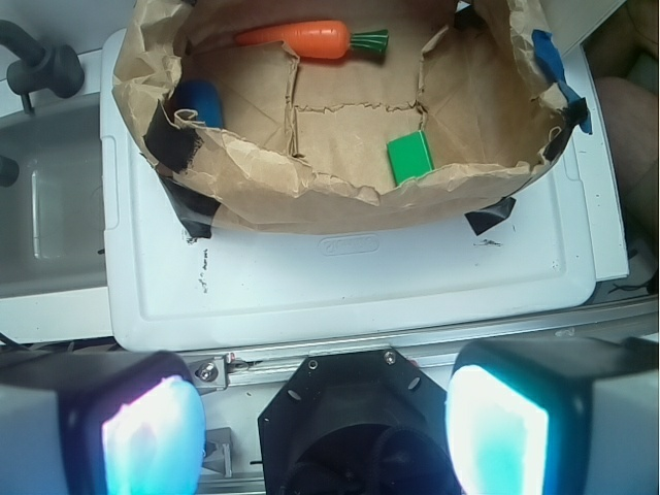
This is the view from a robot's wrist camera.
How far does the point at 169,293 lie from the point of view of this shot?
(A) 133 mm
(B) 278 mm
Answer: (B)
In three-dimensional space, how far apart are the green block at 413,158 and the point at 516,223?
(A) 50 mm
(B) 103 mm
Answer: (B)
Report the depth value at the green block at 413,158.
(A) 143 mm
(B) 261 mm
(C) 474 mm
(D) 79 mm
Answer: (B)
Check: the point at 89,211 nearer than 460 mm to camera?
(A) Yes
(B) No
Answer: (A)
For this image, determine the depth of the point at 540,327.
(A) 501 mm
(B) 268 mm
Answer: (B)
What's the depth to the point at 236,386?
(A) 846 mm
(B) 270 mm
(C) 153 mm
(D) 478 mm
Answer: (B)
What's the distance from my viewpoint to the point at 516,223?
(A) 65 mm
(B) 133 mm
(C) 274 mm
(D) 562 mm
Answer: (C)
